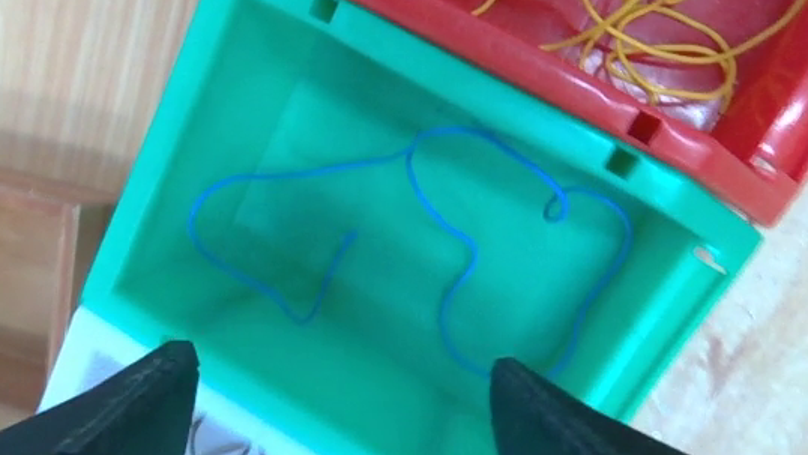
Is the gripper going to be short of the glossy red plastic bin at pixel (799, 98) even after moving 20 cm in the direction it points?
nope
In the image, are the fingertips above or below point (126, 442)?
The fingertips appear above point (126, 442) in the image.
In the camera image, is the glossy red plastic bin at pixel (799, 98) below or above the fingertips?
The glossy red plastic bin at pixel (799, 98) appears above the fingertips in the camera image.
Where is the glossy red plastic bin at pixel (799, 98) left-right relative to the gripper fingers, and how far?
Roughly 12.8 cm to the right.
